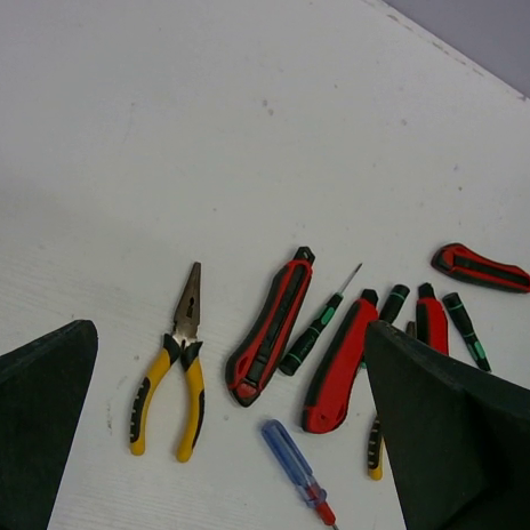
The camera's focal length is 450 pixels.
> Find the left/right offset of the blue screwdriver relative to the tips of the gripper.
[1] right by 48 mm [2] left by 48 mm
1
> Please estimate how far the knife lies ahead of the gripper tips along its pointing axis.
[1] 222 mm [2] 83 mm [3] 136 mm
3
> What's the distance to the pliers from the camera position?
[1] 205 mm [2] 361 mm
2
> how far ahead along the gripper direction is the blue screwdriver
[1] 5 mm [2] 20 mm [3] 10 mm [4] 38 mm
4
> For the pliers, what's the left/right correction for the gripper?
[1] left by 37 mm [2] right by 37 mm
1
